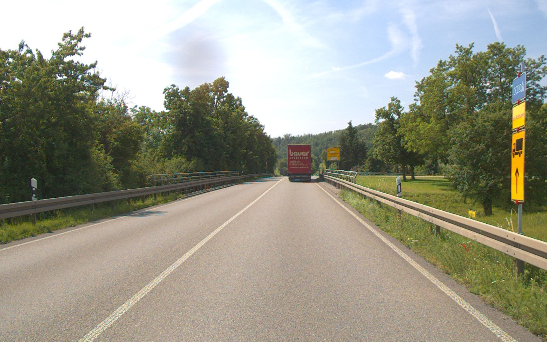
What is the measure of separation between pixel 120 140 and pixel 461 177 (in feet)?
72.7

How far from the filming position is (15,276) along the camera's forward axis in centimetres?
770

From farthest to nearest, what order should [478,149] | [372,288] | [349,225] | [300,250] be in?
1. [478,149]
2. [349,225]
3. [300,250]
4. [372,288]

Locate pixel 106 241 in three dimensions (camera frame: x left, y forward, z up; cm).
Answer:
(360, 1142, -146)

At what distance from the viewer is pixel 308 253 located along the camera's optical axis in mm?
9541

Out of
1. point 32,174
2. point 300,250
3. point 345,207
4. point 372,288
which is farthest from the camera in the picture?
point 345,207

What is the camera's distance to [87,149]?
2211 cm

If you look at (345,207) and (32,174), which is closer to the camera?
(32,174)

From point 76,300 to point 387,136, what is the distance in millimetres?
73868

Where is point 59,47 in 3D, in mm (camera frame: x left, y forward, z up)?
(8679, 21491, 4790)

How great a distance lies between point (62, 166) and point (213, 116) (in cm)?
4921

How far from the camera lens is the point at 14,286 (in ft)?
23.0

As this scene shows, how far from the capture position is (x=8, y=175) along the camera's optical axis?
17809 mm

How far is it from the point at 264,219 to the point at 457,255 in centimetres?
813

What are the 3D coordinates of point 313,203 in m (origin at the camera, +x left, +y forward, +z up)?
(-1.79, 23.15, -1.37)

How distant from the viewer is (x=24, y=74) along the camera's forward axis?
60.8ft

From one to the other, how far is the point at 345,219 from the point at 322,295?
9418 mm

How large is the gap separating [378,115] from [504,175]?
46.4 meters

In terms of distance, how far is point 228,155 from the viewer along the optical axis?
209 ft

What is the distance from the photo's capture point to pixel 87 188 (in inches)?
833

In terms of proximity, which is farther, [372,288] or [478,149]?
[478,149]

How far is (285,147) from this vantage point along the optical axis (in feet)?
185

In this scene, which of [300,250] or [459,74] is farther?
[459,74]
